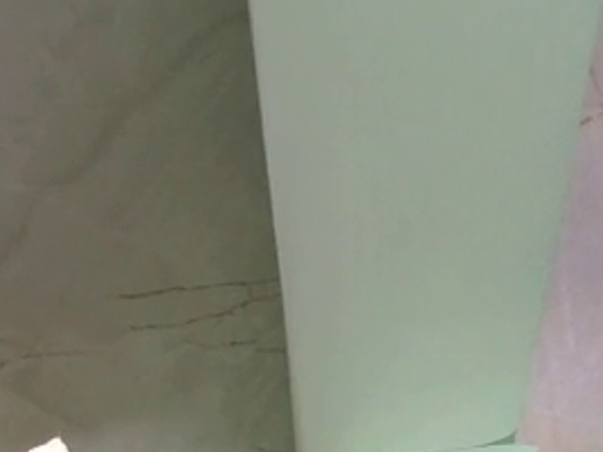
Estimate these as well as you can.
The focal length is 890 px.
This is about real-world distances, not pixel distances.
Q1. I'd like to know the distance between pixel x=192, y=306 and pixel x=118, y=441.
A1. about 0.7 inches

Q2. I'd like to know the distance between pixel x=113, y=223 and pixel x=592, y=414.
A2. about 4.1 inches

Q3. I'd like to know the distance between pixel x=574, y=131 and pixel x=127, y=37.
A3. about 3.1 inches

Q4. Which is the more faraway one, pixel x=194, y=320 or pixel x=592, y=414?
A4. pixel x=592, y=414

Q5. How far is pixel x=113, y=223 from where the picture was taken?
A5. about 4.0 inches

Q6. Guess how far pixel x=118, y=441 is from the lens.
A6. about 4.3 inches

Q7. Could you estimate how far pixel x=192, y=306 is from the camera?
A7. about 4.4 inches

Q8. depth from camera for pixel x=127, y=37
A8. about 3.9 inches

